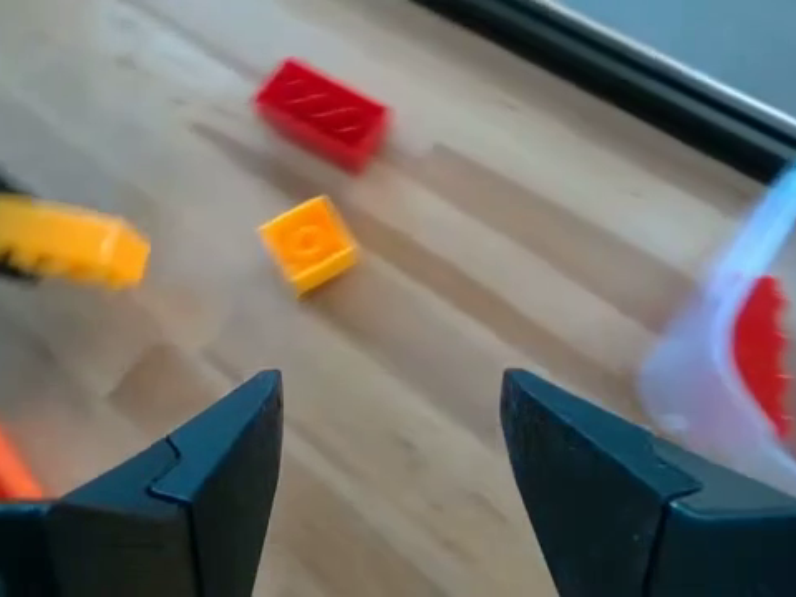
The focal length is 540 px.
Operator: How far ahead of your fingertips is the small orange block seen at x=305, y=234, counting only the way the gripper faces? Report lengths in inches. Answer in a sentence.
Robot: Projected onto the approach axis, the distance from the fingertips to the small orange block seen at x=305, y=234 comes to 5.8 in.
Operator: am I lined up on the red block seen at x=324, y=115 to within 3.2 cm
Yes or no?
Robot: No.
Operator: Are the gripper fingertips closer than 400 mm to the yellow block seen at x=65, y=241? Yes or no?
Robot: Yes.
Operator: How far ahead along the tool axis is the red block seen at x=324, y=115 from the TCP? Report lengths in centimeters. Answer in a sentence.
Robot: The forward offset of the red block seen at x=324, y=115 from the gripper's fingertips along the tool axis is 18.7 cm.
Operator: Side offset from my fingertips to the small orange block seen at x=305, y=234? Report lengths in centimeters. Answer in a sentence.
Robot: The horizontal offset in the image from the tool tip to the small orange block seen at x=305, y=234 is 3.0 cm to the left.
